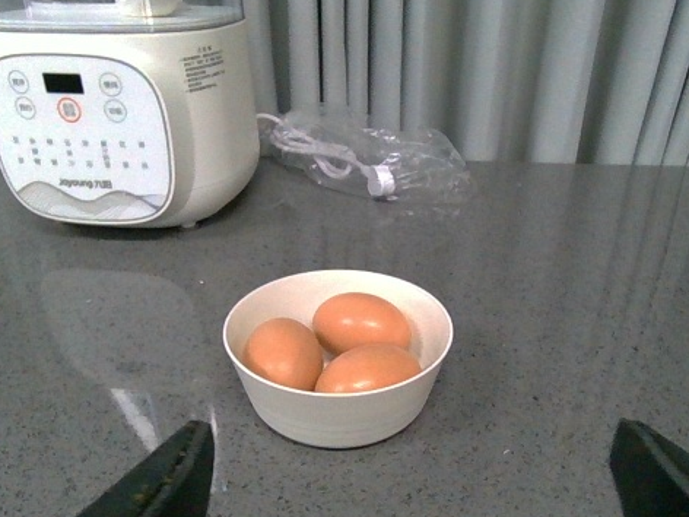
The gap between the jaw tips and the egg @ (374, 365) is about 17.5 cm.
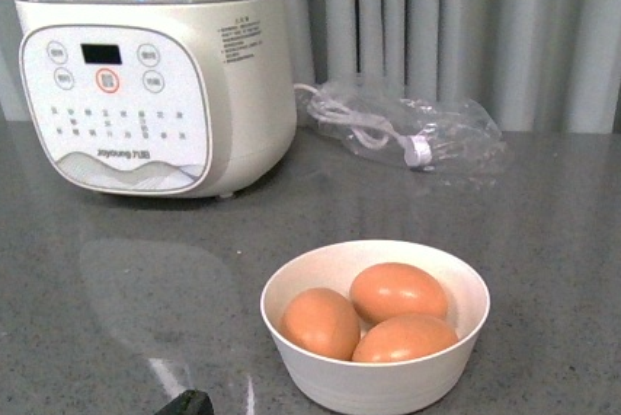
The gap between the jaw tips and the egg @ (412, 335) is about 17.5 cm.
